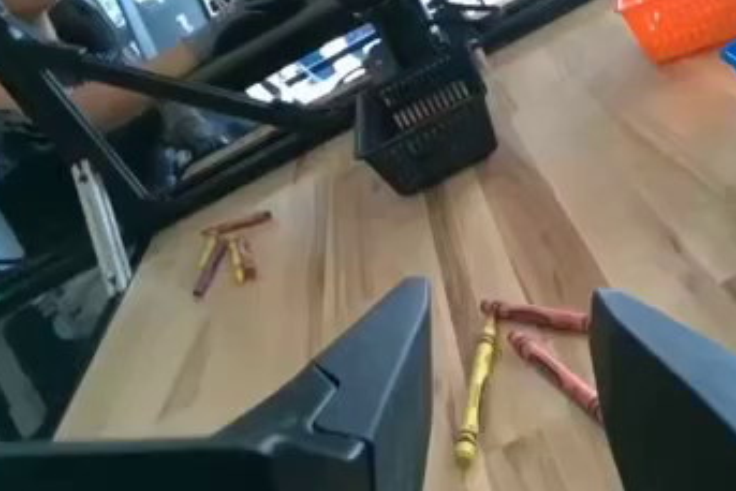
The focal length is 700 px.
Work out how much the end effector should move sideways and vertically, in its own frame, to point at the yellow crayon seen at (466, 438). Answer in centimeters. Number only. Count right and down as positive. (-1.0, 15.8)
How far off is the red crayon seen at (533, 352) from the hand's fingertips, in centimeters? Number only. 23.8
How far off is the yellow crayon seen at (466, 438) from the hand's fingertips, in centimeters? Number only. 22.4
